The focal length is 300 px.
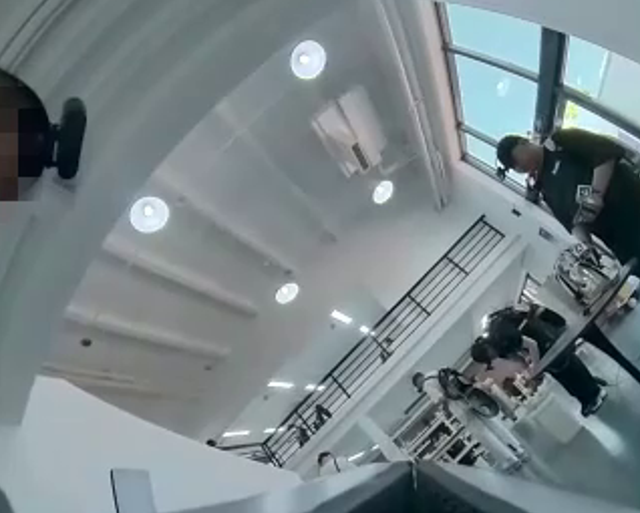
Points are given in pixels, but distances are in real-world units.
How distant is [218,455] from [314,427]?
13.351ft

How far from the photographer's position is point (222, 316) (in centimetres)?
814.6

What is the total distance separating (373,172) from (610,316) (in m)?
5.87

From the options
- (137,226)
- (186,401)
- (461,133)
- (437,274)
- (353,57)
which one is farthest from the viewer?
(186,401)

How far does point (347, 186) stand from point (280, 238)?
76.81 inches

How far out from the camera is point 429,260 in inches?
296.71

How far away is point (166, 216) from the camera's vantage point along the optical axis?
451.1 centimetres

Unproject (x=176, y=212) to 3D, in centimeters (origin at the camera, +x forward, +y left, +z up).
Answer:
(582.8, 268.7, 85.9)

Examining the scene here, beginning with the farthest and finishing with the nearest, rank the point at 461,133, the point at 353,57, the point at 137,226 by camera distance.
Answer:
the point at 461,133 → the point at 353,57 → the point at 137,226

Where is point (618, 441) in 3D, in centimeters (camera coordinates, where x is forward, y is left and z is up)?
(107.8, -184.2, -114.0)

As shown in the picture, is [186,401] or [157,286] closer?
[157,286]

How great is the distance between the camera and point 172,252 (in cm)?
631.7

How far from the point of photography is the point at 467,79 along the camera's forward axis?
4647 millimetres

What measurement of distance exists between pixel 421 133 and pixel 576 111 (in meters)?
3.19

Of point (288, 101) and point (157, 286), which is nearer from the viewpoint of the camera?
point (288, 101)

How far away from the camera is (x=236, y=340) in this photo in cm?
896.6

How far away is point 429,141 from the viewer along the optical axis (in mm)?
6229

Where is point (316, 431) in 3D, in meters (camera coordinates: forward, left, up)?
(6.999, 0.264, -4.355)

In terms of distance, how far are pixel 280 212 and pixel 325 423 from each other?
17.024 ft

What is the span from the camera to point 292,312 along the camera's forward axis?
846.3cm

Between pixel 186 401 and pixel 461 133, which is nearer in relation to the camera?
pixel 461 133

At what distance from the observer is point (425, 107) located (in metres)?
5.63

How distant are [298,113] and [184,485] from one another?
5.90 m
